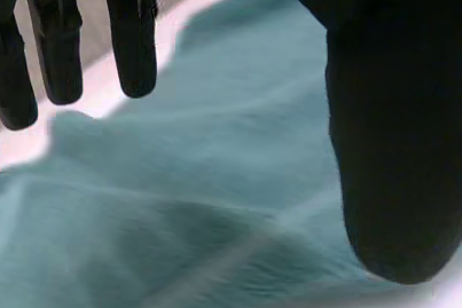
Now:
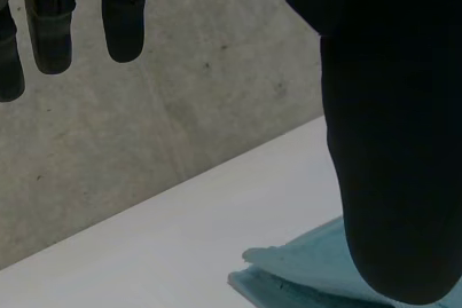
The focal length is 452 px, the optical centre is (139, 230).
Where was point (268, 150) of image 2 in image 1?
[187, 5]
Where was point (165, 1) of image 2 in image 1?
out of view
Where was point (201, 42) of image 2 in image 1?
out of view
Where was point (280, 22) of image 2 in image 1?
out of view
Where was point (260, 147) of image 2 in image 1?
[181, 2]
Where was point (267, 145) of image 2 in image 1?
[187, 0]
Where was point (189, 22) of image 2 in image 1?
out of view
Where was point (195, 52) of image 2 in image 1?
out of view
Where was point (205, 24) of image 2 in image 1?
out of view
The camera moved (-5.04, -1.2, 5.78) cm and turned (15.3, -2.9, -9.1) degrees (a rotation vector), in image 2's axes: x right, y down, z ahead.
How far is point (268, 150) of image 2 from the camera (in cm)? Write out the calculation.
Same point in image 1: (187, 5)
Lens distortion: small
Without the rotation = (187, 5) rotated by (-15.3, 2.9, 9.1) degrees = (228, 150)
Disparity in x = 228 - 268 = -40 px
Pixels from centre = 228 - 139 = 89 px
Depth = (focal length · move right - pixels from centre · move ahead) / disparity = (452 · (-5.04) - 89 · 5.78) / (-40) = (-2278.08 - 514.42) / (-40) = -2792.5 / (-40) = 69.8 cm
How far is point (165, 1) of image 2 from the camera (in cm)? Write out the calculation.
Same point in image 1: out of view, so can't triangulate
Estimated depth ≈ 65.8 cm
